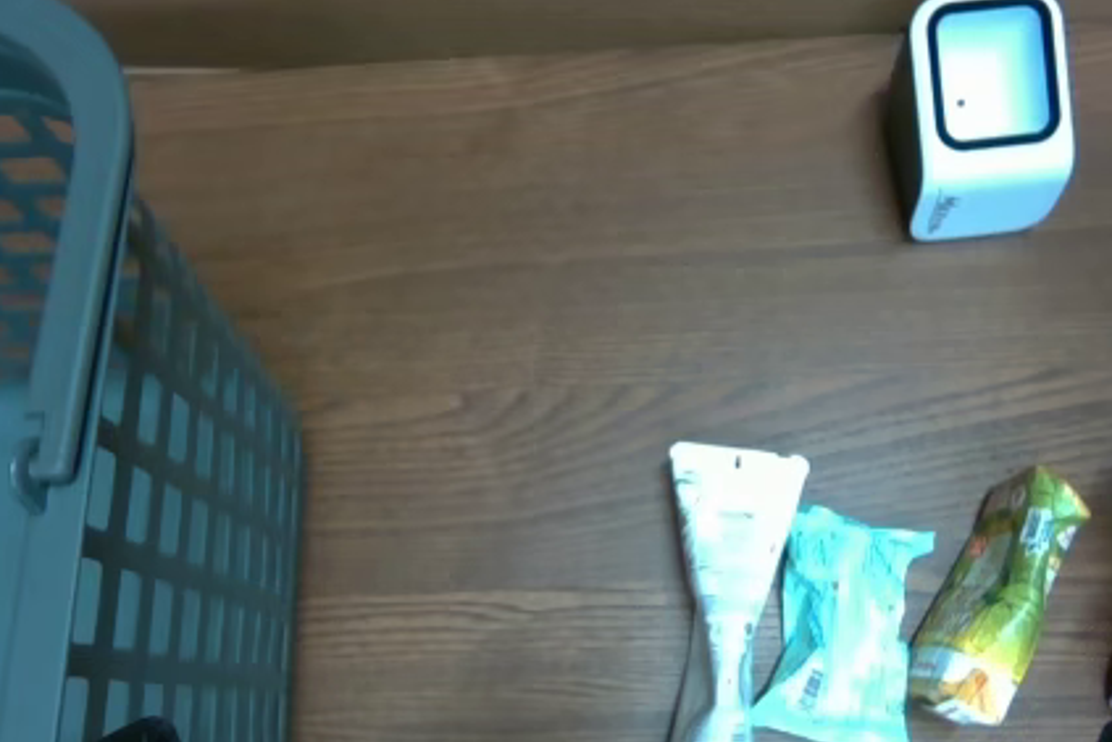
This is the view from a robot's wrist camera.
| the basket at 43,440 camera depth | 22.9 cm. |
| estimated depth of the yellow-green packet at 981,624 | 42.3 cm. |
